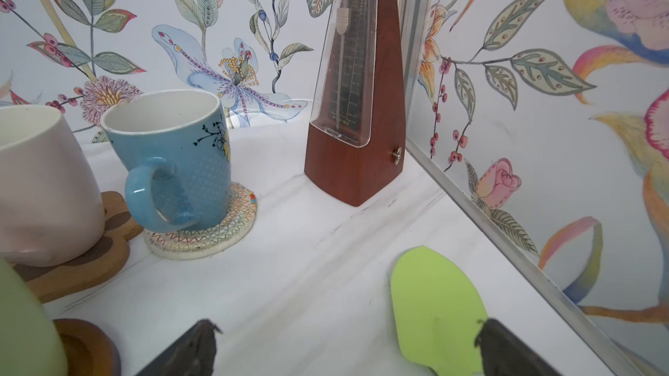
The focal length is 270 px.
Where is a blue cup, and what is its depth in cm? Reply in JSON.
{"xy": [175, 163], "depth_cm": 19.7}
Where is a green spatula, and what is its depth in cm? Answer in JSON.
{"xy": [435, 311], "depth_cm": 20.4}
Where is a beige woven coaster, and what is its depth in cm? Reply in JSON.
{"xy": [203, 237], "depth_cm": 24.9}
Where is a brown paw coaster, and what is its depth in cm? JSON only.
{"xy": [84, 262], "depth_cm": 22.4}
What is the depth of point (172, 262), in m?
0.235
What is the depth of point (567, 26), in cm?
24.5
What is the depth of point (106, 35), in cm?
37.3
